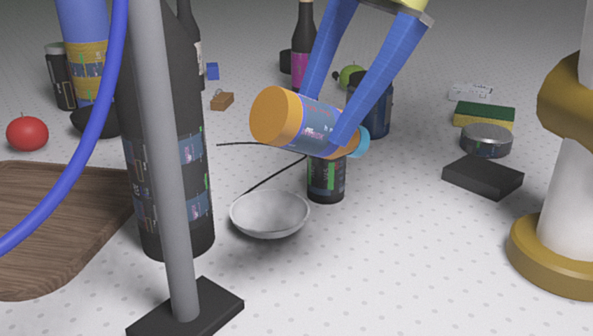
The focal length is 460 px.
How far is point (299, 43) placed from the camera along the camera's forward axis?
939 mm

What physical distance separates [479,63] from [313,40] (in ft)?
2.077

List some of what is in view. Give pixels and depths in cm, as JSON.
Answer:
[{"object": "box", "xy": [222, 101], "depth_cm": 95.7}, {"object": "bowl", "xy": [269, 213], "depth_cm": 61.0}, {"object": "can", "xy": [486, 140], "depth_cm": 75.2}, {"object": "block", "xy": [212, 71], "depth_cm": 115.9}]

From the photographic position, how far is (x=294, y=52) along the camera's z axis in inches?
37.67

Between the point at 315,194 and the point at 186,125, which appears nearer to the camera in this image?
the point at 186,125

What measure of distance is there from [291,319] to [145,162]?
21.7cm

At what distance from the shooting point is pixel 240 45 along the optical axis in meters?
1.529

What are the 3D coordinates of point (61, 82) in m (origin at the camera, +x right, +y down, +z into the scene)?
(-0.481, -0.175, 0.929)

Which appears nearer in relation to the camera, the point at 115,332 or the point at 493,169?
the point at 115,332

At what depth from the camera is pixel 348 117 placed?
34.7cm

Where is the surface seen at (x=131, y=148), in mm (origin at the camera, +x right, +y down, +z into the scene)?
(-169, -20, 465)

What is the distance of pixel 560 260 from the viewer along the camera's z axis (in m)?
0.474

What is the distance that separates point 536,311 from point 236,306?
30.1 cm

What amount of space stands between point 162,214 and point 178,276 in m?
0.064

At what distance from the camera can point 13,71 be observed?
4.095ft

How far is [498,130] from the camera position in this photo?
2.577 ft

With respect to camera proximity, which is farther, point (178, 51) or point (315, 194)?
point (315, 194)

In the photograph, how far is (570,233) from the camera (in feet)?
1.535
